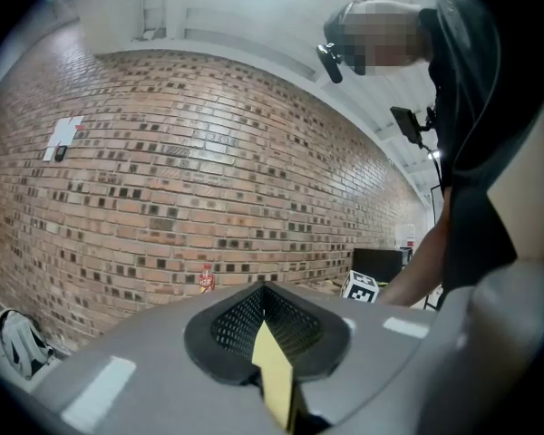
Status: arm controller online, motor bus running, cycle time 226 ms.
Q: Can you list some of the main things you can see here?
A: Brick wall, person, grey table, black-and-white patterned cube, backpack.
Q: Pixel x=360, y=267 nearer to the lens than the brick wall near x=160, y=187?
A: no
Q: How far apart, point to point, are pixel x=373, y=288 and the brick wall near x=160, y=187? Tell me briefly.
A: Somewhere around 805 mm.
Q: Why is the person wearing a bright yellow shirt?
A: The person's shirt is actually dark, not bright yellow.
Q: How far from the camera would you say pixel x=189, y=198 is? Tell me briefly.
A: It's 565 mm away.
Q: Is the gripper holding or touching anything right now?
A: There is a flat, pale yellow piece between the black gripper fingers, but I can't tell whether it's being held or is part of the gripper.
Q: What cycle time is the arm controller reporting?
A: The reported cycle time is 226 ms.
